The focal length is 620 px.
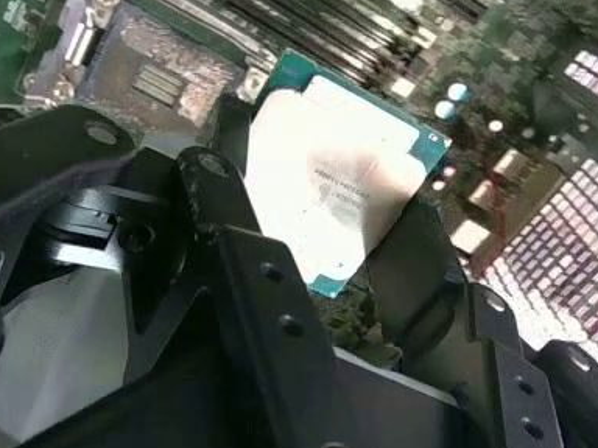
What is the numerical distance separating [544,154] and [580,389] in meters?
0.185

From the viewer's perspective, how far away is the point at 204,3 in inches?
9.92

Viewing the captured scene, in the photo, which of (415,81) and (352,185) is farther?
(415,81)

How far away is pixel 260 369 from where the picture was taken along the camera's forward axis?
0.070 metres

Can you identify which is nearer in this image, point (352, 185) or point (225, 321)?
point (225, 321)

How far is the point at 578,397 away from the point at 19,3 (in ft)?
0.814

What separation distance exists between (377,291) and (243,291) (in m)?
0.072

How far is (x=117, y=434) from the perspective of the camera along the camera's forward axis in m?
0.063

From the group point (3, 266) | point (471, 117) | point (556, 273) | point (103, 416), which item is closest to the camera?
point (103, 416)

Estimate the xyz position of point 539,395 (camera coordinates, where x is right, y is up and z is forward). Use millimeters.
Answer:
(36, -26, 95)

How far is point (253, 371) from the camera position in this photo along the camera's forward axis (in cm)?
7.1

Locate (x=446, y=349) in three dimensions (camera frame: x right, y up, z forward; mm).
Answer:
(27, -23, 113)

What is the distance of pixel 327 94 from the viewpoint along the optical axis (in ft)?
0.440

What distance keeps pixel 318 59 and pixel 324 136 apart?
0.456 feet

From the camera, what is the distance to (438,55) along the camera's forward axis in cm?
26.9

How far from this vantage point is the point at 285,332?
80mm

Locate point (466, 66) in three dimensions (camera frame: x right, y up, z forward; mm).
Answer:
(74, 70, 272)

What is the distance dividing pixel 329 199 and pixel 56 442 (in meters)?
0.095

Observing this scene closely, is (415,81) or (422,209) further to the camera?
(415,81)

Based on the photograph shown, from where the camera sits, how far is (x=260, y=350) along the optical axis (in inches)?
2.85

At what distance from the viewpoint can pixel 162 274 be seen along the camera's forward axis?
105 mm

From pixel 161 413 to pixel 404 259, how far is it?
85 millimetres

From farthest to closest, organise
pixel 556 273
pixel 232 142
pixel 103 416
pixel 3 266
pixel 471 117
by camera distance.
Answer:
pixel 471 117, pixel 556 273, pixel 232 142, pixel 3 266, pixel 103 416
